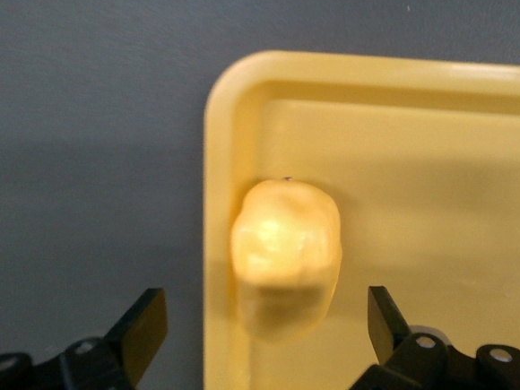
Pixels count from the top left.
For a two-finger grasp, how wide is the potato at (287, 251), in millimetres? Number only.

60

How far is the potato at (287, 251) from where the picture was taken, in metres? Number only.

0.181

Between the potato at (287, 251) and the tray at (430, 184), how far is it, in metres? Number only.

0.099

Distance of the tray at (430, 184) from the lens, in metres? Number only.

0.212

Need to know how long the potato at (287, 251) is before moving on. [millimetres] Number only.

88

